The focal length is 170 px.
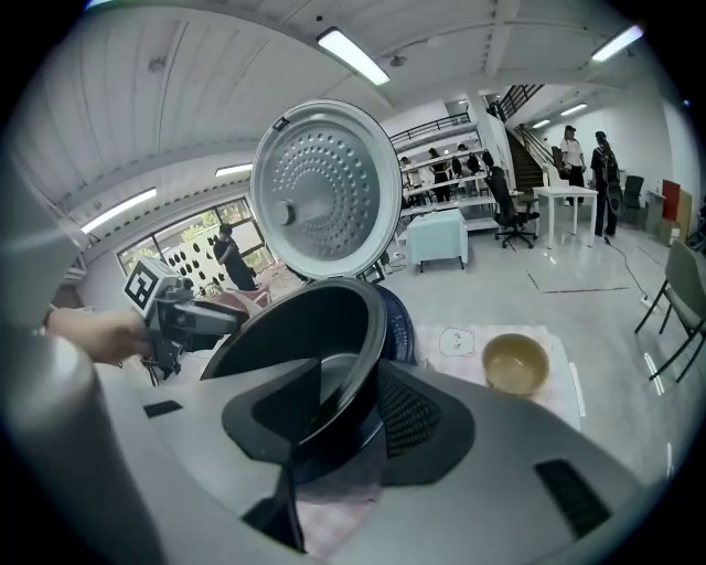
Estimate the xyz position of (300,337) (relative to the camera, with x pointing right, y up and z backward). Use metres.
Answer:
(-0.082, -0.091, -0.252)

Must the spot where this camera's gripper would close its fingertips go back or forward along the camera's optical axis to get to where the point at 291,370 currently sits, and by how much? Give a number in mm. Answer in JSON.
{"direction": "back", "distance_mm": 28}

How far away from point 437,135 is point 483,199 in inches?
54.54

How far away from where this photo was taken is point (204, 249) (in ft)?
10.89

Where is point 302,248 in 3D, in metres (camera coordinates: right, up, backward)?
(-0.088, 0.056, -0.291)

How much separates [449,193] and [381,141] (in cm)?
378.9

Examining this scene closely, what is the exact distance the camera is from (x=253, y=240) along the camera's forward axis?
4.25 m

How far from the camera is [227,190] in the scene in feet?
11.07

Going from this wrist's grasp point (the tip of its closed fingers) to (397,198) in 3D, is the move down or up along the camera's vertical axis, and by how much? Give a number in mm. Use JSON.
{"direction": "up", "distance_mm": 146}

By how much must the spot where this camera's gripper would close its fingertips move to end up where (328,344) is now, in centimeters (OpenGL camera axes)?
(-3.3, -5.6, -16.2)

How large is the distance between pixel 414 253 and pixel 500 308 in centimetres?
116.7

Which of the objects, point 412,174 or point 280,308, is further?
point 412,174

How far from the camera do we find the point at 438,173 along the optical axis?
264.4 cm

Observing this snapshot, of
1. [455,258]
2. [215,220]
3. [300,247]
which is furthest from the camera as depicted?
[215,220]

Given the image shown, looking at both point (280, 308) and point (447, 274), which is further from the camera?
point (447, 274)

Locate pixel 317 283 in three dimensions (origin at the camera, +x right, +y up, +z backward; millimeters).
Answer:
(-52, -4, -246)

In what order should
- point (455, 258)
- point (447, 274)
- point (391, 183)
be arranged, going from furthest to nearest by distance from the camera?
point (455, 258)
point (447, 274)
point (391, 183)

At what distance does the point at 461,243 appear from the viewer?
5.446 feet

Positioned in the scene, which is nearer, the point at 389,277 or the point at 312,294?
the point at 312,294

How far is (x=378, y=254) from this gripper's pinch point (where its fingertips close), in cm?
14.8

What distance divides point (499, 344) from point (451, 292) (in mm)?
1550

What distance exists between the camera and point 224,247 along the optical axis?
2343 mm

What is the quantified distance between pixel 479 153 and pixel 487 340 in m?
3.07

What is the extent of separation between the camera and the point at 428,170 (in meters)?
2.81

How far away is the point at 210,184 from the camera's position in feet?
9.30

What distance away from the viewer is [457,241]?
1.69 m

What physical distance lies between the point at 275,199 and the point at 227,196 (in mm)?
4879
